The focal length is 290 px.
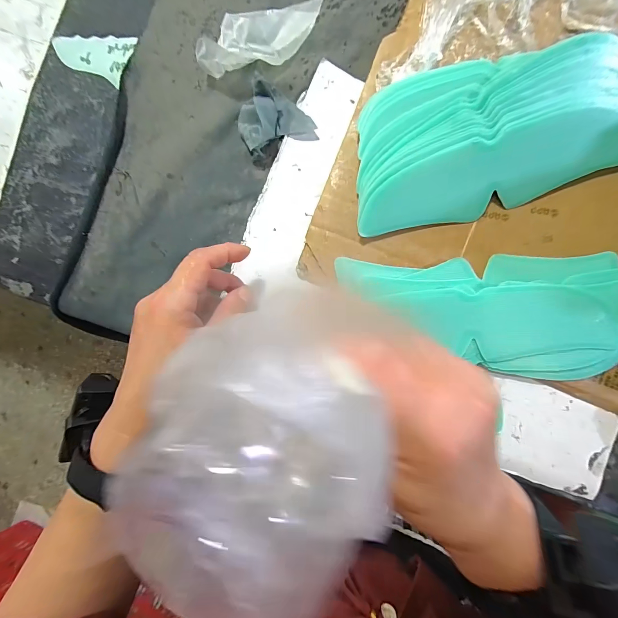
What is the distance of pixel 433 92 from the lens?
0.245 meters

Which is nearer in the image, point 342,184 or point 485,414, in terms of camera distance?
point 485,414

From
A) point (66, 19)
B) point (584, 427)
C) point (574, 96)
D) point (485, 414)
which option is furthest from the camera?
point (66, 19)

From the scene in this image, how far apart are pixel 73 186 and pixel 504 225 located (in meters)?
0.418

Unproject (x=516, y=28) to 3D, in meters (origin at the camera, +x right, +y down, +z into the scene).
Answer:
(0.189, -0.256, 0.268)

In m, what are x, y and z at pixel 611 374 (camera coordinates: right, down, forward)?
(0.268, 0.058, 0.260)

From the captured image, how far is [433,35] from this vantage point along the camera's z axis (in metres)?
0.253

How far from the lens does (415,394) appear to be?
12.2cm

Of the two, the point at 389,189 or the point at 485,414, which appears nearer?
the point at 485,414

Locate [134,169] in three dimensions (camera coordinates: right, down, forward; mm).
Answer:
(-172, -138, 289)

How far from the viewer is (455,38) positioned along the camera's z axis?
0.858ft

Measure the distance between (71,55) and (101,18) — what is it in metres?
0.047

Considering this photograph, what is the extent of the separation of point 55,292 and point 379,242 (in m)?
0.321

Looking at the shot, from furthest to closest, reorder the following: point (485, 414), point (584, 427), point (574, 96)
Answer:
point (584, 427) → point (574, 96) → point (485, 414)

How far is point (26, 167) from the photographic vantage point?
0.961ft

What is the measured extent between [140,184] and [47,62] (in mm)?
160

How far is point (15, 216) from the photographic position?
29.5 centimetres

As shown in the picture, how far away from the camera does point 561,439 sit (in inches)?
10.55

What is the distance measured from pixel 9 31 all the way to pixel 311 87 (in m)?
0.312

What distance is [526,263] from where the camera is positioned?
0.259 metres

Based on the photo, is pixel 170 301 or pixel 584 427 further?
pixel 584 427

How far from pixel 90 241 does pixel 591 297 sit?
1.509 feet

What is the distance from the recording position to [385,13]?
0.925 ft
